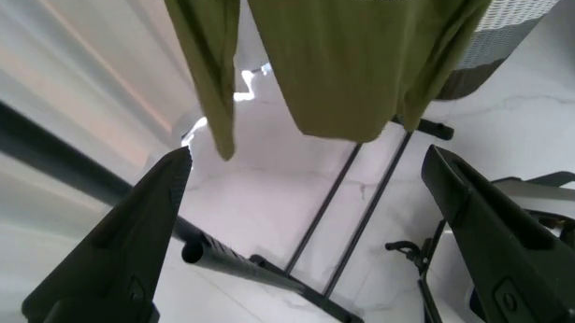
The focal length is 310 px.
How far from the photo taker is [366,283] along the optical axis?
0.95m

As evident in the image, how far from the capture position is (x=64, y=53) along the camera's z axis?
76.1cm

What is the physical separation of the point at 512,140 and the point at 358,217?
0.60 m

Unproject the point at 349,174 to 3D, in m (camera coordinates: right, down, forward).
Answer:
(0.224, 0.047, 1.115)

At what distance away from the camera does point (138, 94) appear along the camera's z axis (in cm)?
101.6

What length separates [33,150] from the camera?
120 mm

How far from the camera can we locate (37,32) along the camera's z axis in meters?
0.70

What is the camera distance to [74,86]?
817 millimetres

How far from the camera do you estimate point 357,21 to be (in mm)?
400

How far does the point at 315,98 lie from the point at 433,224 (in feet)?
2.26

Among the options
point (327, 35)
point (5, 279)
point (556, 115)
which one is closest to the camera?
point (327, 35)

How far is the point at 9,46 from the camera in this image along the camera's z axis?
26.30 inches

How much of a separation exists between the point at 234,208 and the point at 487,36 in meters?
0.99

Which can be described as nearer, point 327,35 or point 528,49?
point 327,35

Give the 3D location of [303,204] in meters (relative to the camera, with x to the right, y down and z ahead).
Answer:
(0.056, 0.157, 1.098)

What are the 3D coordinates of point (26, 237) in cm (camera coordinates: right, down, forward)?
(-77.1, 22.5, 87.7)

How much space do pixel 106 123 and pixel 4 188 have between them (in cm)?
30.4

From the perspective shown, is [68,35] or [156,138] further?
[156,138]

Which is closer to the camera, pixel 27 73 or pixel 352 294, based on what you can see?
pixel 27 73

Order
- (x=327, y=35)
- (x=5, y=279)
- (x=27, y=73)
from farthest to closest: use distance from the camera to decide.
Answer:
(x=5, y=279), (x=27, y=73), (x=327, y=35)

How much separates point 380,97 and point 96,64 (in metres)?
0.78

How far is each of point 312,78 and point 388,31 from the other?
0.14 m

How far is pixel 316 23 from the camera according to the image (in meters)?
0.41
